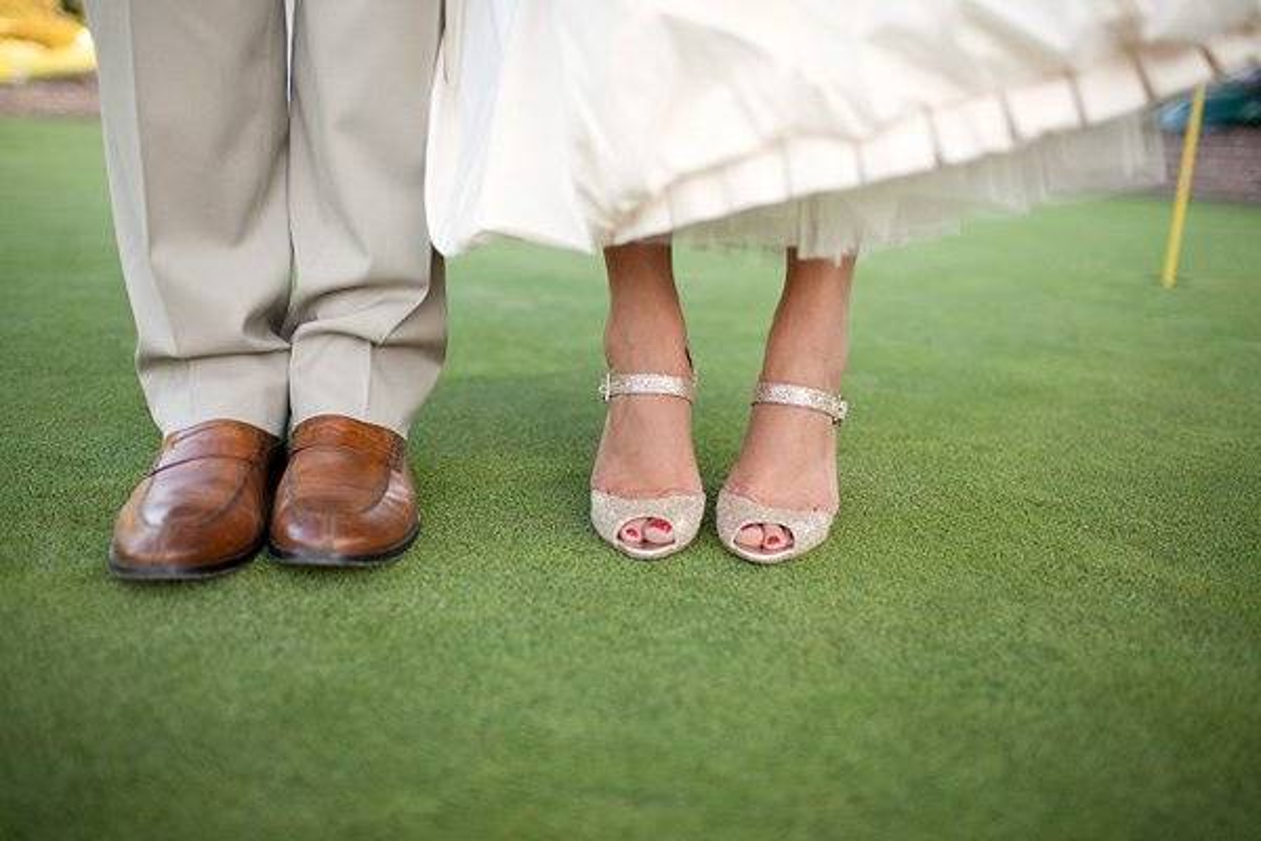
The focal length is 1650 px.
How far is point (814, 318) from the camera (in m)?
1.31
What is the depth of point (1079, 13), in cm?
110.0
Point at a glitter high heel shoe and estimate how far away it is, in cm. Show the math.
Location: (646, 507)
Edges: (646, 375), (648, 560)
Span in the image = sqrt((648 - 646)^2 + (560 - 375)^2) = 185 px
True span ≈ 14.3 cm
Distance = focal length * true span / span in the image = 1650 * 14.3 / 185 = 127.5 cm
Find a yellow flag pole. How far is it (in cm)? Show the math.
Location: (1184, 190)
Edges: (1167, 286), (1201, 87)
Span in the image = sqrt((1201 - 1167)^2 + (286 - 87)^2) = 202 px
True span ≈ 32.2 cm
Distance = focal length * true span / span in the image = 1650 * 32.2 / 202 = 263.0 cm
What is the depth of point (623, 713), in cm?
104.3
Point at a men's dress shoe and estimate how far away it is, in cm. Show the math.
Location: (198, 505)
Edges: (129, 577), (265, 434)
Span in the image = sqrt((265 - 129)^2 + (577 - 434)^2) = 197 px
True span ≈ 14.4 cm
Distance = focal length * true span / span in the image = 1650 * 14.4 / 197 = 120.6 cm
